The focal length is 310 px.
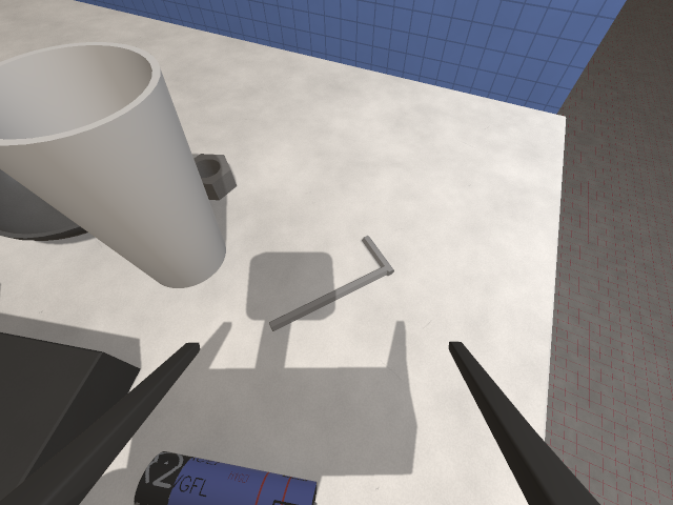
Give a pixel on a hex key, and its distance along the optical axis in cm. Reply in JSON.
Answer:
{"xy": [341, 290], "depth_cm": 19.1}

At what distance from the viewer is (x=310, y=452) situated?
0.491 feet

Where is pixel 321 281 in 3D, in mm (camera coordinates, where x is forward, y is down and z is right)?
(201, 19, -10)

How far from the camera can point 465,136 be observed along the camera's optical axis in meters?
0.28

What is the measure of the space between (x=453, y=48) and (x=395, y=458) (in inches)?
16.98

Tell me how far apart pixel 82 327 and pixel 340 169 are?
0.20 meters

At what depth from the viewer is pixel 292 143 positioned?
27.9cm

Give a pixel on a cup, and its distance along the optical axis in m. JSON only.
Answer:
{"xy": [101, 162], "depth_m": 0.114}

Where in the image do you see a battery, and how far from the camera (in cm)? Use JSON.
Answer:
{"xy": [217, 484], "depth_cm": 12.8}

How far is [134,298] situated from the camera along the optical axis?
19.8 centimetres

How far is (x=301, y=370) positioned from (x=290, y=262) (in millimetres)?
71

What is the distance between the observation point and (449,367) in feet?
0.56

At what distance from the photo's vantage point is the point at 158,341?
18.2cm

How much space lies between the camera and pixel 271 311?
190 mm

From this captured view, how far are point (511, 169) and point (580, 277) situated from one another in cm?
119.8

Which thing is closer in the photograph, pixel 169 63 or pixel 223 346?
pixel 223 346

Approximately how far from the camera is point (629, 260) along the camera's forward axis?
3.876 ft

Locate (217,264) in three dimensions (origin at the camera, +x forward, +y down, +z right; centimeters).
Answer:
(20.4, 0.8, -7.6)

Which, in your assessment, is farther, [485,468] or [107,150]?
[485,468]

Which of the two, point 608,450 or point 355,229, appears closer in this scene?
point 355,229

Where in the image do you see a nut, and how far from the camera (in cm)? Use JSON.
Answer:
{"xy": [219, 181], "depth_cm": 23.3}
